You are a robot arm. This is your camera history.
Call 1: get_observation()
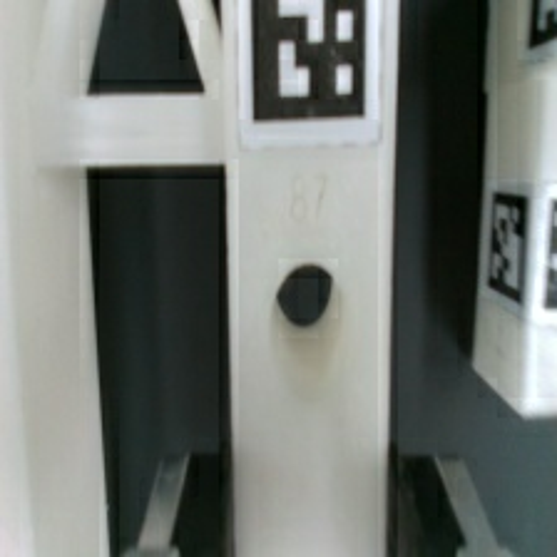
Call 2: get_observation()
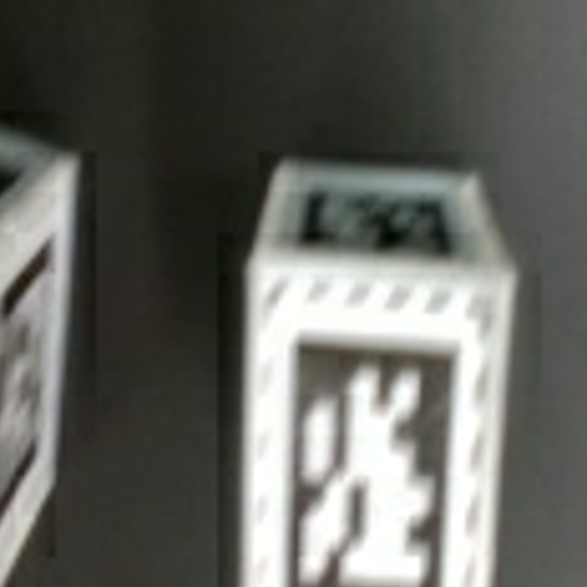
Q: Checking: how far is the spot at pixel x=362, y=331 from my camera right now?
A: It's roughly 0.096 m from the lens.
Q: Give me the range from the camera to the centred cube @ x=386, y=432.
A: It's roughly 0.097 m from the lens.
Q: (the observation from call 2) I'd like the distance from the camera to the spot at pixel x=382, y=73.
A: 0.121 m, roughly.
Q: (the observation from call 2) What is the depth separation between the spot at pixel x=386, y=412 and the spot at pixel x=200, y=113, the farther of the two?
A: It's 0.027 m deeper.
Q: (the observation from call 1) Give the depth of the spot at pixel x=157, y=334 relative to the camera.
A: About 0.158 m.
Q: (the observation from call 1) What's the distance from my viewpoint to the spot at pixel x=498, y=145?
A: Looks like 0.139 m.
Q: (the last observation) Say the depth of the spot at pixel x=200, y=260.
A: About 0.127 m.
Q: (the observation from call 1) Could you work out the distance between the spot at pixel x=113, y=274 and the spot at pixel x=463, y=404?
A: Somewhere around 0.143 m.
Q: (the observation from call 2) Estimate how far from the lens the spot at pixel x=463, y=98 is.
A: The camera is 0.121 m from the spot at pixel x=463, y=98.
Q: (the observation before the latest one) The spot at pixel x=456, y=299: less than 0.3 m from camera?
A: Yes.
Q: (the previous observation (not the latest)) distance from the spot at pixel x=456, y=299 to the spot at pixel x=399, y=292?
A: Straight line: 0.022 m.
